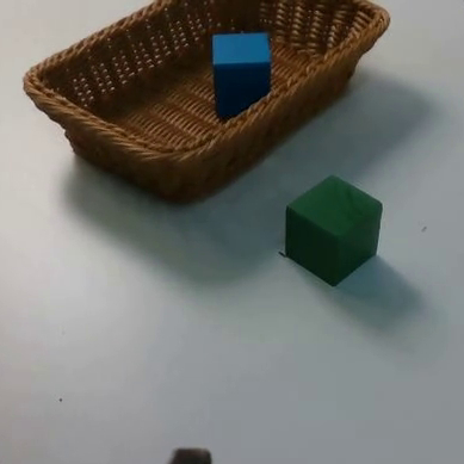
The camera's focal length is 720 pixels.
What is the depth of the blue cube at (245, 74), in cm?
61.7
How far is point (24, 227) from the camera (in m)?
0.583
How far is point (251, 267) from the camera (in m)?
0.546
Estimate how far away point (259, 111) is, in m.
0.563
